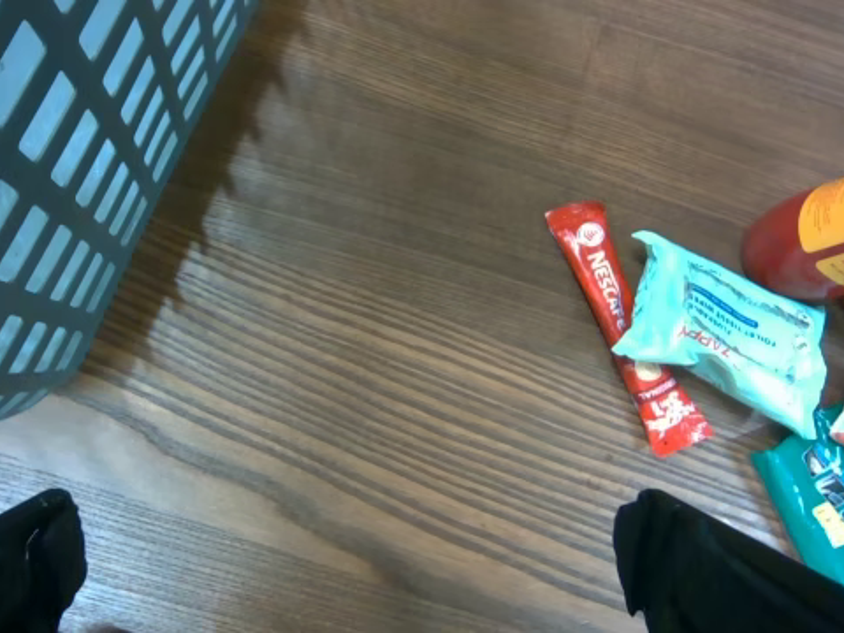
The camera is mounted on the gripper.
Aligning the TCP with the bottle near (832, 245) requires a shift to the right.
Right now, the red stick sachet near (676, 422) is 11.2 in from the gripper tips.
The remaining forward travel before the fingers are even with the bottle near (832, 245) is 7.9 in.
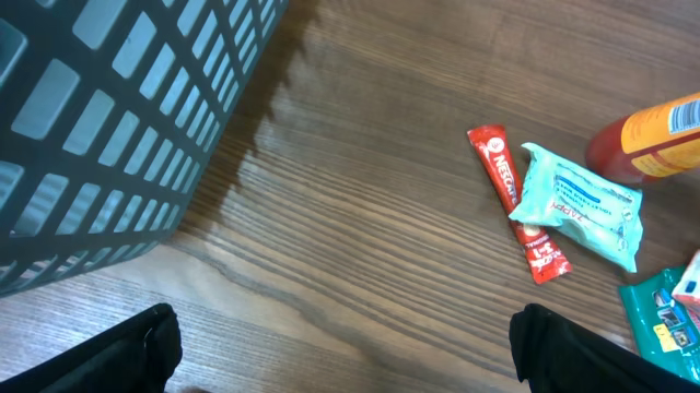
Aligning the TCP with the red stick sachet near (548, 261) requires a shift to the right.
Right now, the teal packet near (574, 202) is 11.2 in from the gripper tips.
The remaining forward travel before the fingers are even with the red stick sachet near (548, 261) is 7.4 in.
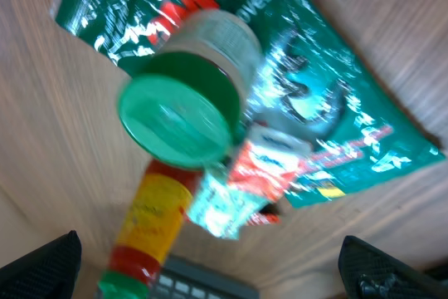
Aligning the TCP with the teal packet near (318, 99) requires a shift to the right.
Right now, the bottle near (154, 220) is 6.1 in from the gripper tips.
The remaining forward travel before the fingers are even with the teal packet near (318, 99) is 4.7 in.
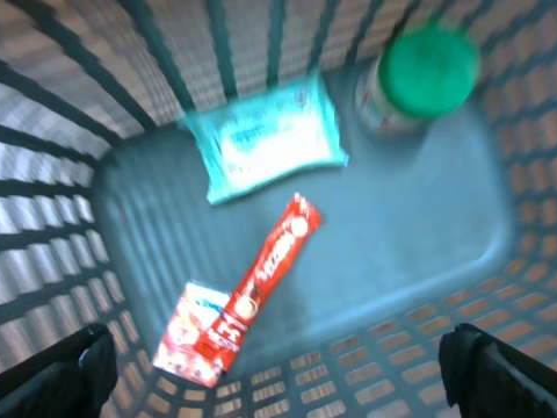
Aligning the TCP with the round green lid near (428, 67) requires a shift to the right.
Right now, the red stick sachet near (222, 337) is 9.0 in from the gripper tips.
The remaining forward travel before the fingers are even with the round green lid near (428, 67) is 8.3 in.
